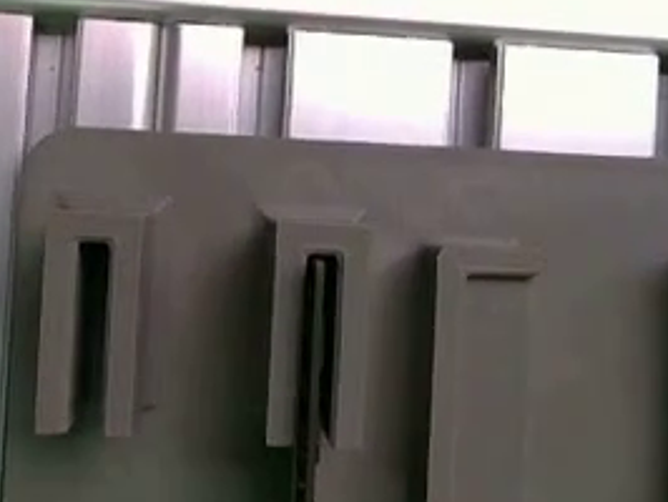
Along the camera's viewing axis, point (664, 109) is 7.7 inches out.
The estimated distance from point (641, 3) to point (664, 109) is 0.8 inches.
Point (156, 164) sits 6.9 inches from the camera.
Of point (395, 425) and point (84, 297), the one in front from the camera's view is point (84, 297).
